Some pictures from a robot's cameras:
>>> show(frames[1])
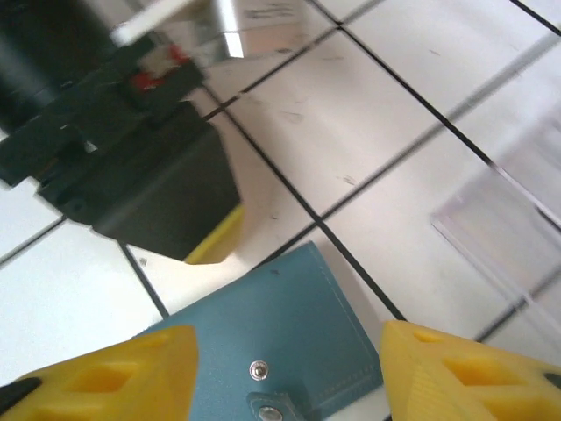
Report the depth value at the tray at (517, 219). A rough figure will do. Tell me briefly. It's 7 inches away.
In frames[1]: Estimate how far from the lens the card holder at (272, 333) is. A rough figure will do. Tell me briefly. About 7 inches.
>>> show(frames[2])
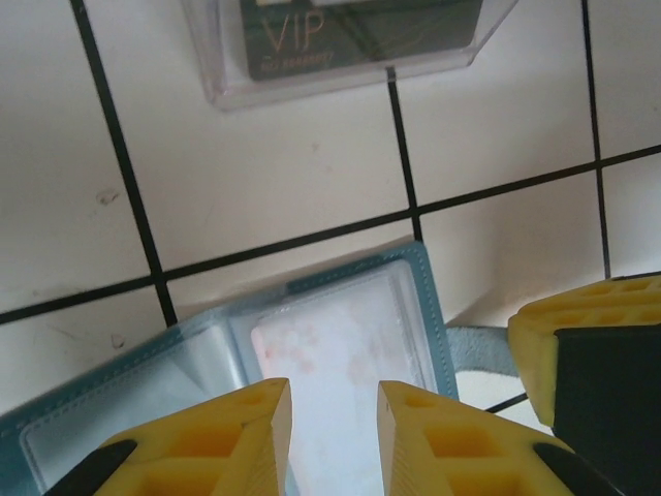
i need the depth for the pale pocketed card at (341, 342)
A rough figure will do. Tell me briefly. That's 6 inches.
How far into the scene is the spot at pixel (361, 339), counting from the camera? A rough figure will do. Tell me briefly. Roughly 6 inches from the viewpoint.
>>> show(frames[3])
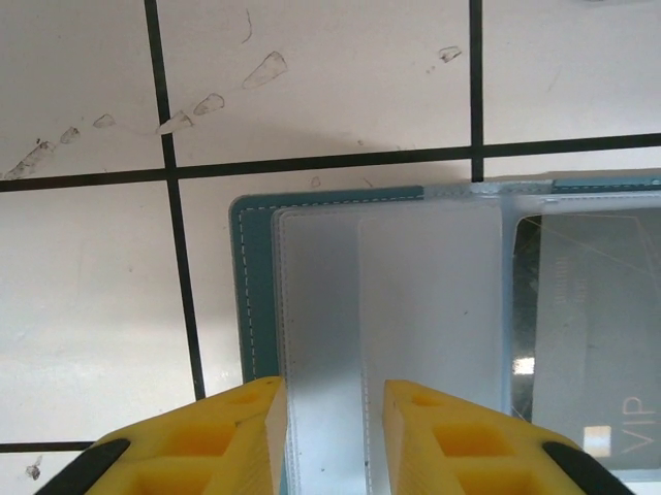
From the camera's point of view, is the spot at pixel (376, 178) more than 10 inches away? No
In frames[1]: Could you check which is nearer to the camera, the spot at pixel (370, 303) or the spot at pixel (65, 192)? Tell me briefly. Going with the spot at pixel (65, 192).
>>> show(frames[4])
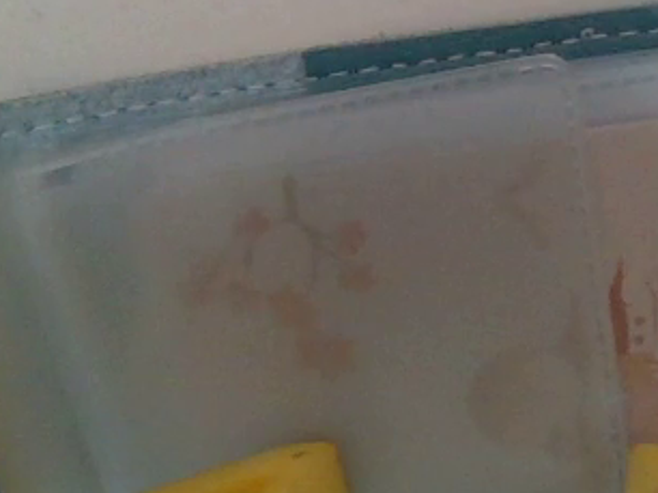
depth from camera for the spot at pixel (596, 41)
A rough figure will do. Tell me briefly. The camera is 3 inches from the spot at pixel (596, 41).
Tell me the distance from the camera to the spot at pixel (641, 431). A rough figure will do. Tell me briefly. The camera is 4 inches from the spot at pixel (641, 431).
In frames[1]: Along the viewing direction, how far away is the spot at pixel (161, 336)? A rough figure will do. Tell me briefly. I'd say 3 inches.
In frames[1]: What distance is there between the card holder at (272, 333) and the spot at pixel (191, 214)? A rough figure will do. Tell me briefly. Best guess: 3 inches.
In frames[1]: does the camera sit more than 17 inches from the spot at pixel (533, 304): No
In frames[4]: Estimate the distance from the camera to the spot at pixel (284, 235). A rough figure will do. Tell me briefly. Somewhere near 4 inches.
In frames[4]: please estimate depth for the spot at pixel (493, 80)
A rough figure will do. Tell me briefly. The camera is 3 inches from the spot at pixel (493, 80).
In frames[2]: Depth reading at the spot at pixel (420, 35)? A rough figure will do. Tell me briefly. Maybe 6 inches.
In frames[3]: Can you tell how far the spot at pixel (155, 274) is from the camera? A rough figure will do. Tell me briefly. Roughly 6 inches from the viewpoint.
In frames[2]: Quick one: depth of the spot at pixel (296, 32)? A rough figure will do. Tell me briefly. 5 inches or so.
